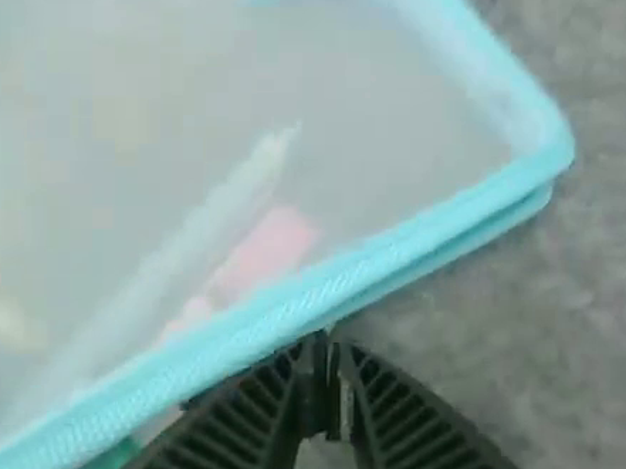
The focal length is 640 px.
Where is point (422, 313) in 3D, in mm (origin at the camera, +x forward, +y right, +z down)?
(197, 34, 25)

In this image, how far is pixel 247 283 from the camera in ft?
0.61

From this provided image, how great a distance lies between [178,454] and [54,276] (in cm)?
8.7

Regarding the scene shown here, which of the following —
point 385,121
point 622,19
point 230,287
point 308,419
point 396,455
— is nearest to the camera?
point 396,455

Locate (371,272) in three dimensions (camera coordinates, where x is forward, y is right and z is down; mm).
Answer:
(154, 14, 9)

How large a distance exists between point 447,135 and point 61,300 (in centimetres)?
13.2

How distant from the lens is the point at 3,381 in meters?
0.16

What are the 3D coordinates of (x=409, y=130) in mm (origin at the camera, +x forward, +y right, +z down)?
(219, 33, -36)

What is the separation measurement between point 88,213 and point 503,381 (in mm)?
130

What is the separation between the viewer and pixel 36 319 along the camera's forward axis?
0.535 ft

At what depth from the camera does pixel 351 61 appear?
0.23m

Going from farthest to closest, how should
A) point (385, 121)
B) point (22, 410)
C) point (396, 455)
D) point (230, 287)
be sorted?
point (385, 121), point (230, 287), point (22, 410), point (396, 455)

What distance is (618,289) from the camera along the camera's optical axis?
215 millimetres

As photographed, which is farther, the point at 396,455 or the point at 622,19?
the point at 622,19

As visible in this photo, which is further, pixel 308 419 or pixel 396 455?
pixel 308 419

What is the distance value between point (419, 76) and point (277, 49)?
51 millimetres

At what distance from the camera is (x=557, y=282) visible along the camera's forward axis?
0.693 feet

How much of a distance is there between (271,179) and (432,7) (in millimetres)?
97

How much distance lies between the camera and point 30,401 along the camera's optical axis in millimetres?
155

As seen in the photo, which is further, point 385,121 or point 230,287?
point 385,121

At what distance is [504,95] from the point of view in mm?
226

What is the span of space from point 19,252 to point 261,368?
0.273 feet

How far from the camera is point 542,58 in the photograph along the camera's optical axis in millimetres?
248
